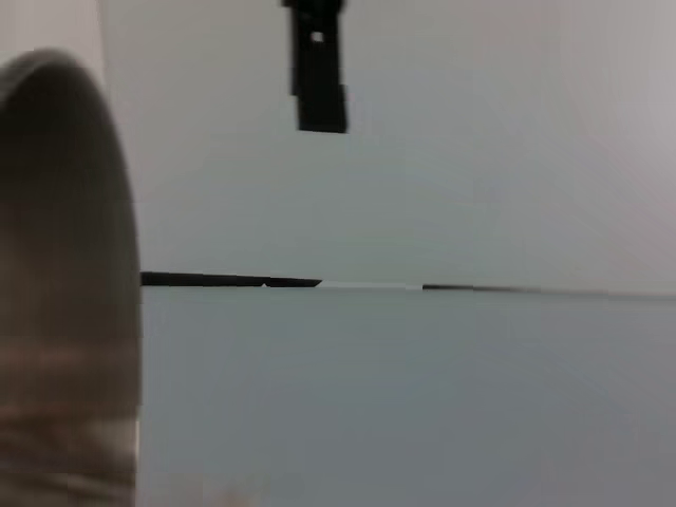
What's the camera's distance to pixel (514, 56)? Reply in plain English. -> 684 mm from the camera.
Estimate how far from the lens pixel (359, 333) is. Reply in plain English. -> 759 mm, roughly.
How far is pixel (146, 458) from me, looking through this camera? Reply in plain English. -> 584 mm.
Compute the depth of pixel (396, 455) in camera coordinates. Reply in plain English. -> Around 617 mm.
